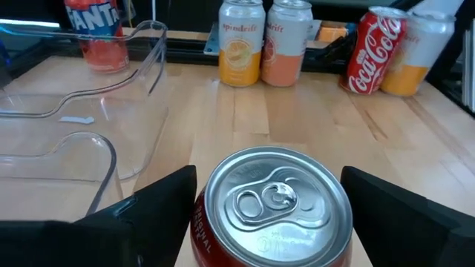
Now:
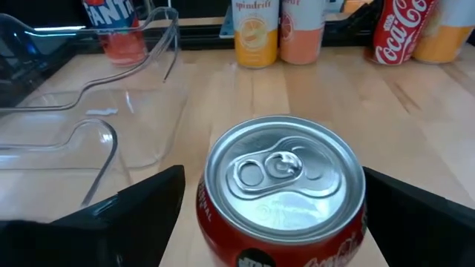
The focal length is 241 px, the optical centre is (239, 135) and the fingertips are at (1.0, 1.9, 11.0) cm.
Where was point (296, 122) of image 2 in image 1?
[288, 153]
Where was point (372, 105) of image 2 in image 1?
[345, 130]
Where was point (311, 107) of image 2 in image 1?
[289, 128]
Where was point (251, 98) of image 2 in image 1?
[232, 115]
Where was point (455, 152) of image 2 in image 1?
[415, 178]
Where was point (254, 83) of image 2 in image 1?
[236, 101]
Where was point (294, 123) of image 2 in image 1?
[286, 154]
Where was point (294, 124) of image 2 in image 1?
[286, 155]
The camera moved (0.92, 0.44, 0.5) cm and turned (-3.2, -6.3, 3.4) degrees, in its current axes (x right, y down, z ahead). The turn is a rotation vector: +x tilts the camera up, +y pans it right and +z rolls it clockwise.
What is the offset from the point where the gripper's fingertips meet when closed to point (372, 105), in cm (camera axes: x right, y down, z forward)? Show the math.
Match in image 1: (345, 130)
Lens distortion: small
Without the rotation = (345, 130) rotated by (3.2, 6.3, -3.4) degrees = (378, 108)
Shift in x = 378 - 372 = 6 px, too small to triangulate
Depth by eye ≈ 30.4 cm
Right of the camera = (x - centre x) * depth / focal length = (372 - 239) * 30.4 / 241 = 16.8 cm
Down from the camera = (y - centre y) * depth / focal length = (105 - 135) * 30.4 / 241 = -3.8 cm
From the fingertips = (right, down, depth) - fingertips = (16.8, -3.8, 30.4) - (1.0, 1.9, 11.0) = (15.8, -5.7, 19.4) cm
If I closed now, would that point be between the fingertips? no
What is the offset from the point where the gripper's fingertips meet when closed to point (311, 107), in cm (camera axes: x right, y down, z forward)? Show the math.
Match in image 1: (289, 128)
Lens distortion: small
Without the rotation = (289, 128) rotated by (3.2, 6.3, -3.4) degrees = (317, 110)
Shift in x = 317 - 311 = 6 px, too small to triangulate
Depth by eye ≈ 30.7 cm
Right of the camera ≈ 9.1 cm
Down from the camera ≈ -3.7 cm
From the fingertips = (right, down, depth) - fingertips = (9.1, -3.7, 30.7) - (1.0, 1.9, 11.0) = (8.1, -5.6, 19.7) cm
If I closed now, would that point be between the fingertips? no
